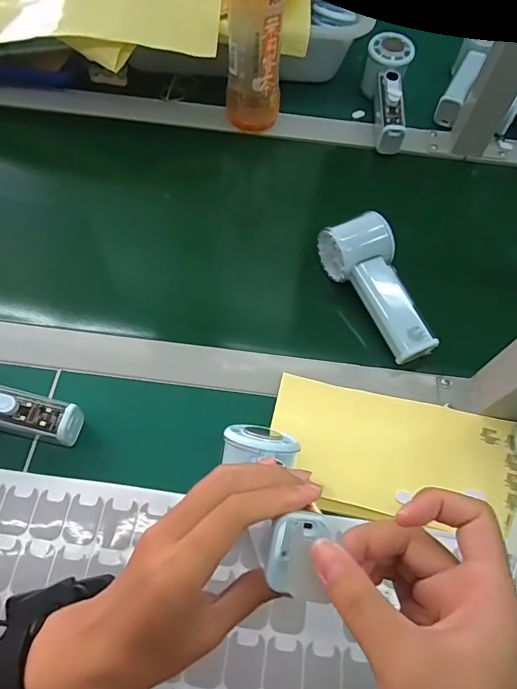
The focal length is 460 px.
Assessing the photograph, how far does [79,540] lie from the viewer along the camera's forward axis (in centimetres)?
33.6

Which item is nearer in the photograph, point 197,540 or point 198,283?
point 197,540

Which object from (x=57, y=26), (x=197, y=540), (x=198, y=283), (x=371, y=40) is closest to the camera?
(x=197, y=540)

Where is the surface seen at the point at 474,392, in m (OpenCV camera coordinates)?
(0.195, 0.044, 0.412)

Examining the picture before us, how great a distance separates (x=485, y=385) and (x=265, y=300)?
1.455 feet

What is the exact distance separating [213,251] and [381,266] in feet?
1.23

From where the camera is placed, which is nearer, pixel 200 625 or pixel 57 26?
pixel 200 625

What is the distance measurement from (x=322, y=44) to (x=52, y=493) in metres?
0.58

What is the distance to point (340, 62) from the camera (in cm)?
60.0

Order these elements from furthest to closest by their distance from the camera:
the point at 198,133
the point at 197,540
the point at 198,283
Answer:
the point at 198,283, the point at 198,133, the point at 197,540

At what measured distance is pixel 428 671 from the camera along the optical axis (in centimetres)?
17.2

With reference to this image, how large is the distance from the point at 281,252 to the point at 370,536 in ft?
1.91

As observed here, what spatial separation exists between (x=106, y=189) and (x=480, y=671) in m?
0.70

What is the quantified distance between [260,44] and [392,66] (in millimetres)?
185

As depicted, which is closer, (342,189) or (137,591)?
(137,591)

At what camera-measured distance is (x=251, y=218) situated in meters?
0.72

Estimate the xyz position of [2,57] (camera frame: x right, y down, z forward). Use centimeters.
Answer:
(-32.7, -36.7, 58.3)

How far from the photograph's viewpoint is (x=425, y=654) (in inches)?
6.87

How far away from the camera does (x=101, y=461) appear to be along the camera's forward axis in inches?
15.47

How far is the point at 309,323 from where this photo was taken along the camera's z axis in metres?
0.78

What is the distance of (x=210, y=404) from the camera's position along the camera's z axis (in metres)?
0.41

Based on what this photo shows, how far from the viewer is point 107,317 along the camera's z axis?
0.77 meters

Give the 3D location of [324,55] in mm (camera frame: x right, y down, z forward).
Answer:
(83, -366, 578)
